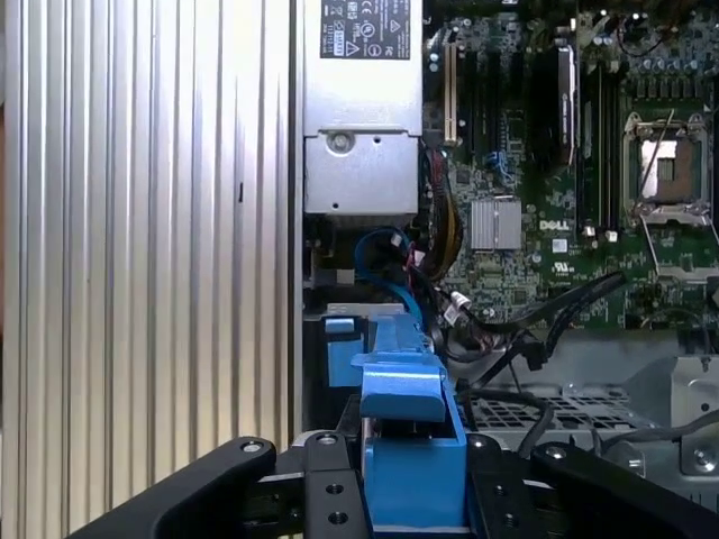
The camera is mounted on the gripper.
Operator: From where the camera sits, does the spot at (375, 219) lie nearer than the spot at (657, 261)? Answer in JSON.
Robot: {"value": true}
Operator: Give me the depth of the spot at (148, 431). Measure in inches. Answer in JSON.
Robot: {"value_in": 16.0}
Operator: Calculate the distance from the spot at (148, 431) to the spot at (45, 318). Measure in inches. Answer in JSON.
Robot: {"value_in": 5.6}
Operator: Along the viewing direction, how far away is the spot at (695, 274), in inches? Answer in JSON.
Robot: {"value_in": 14.4}
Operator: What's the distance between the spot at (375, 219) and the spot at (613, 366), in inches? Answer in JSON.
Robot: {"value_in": 11.6}
